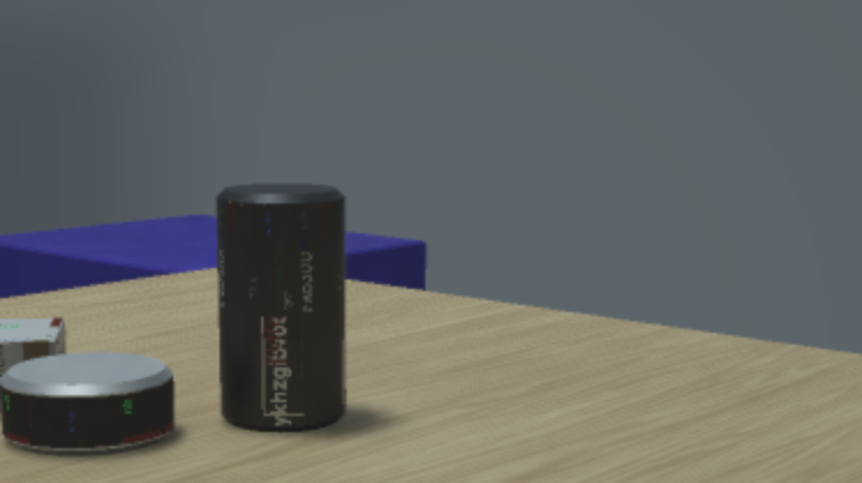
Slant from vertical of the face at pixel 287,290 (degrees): 0 degrees
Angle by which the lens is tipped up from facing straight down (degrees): 83 degrees
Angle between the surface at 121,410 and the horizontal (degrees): 90 degrees
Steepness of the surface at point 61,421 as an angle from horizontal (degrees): 90 degrees
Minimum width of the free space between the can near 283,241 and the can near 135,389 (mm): 26 mm
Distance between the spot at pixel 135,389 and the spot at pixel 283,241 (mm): 103 mm
